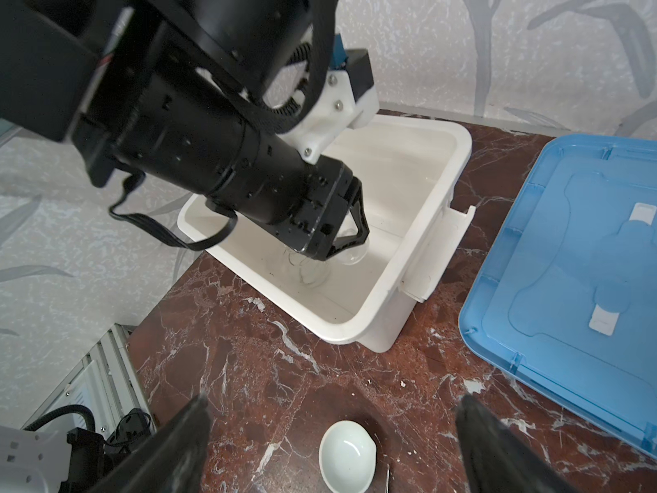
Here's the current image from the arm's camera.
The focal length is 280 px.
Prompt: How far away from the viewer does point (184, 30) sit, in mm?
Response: About 115 mm

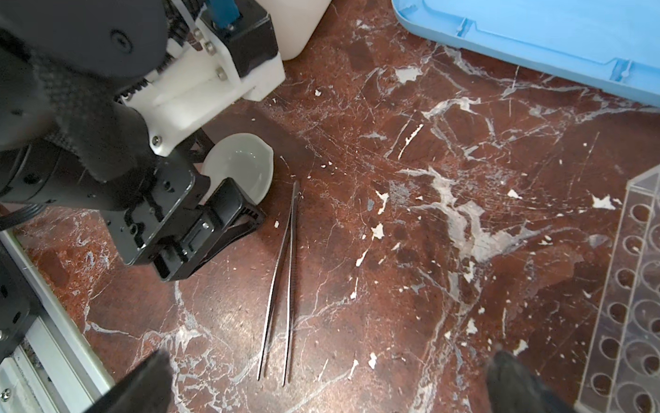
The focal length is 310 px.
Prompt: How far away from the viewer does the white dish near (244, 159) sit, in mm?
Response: About 260 mm

